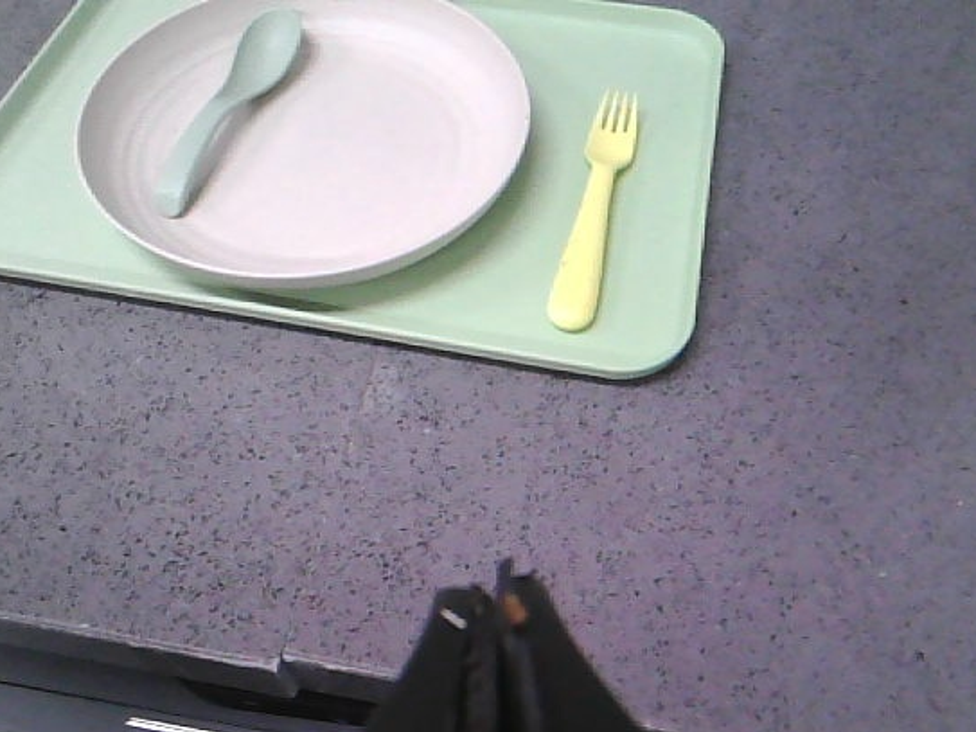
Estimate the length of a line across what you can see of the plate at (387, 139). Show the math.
True size: about 21.7 cm
Edges: (76, 144), (523, 144)
Size in pixels = 523 - 76 = 447 px
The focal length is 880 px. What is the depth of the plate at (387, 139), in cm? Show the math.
Depth = focal length * true size / size in pixels = 880 * 21.7 / 447 = 42.7 cm
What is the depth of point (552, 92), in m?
0.49
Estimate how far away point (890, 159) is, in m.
0.46
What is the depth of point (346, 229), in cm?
43.4
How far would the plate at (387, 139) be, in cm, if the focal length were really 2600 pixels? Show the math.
Depth = focal length * true size / size in pixels = 2600 * 21.7 / 447 = 126.2 cm
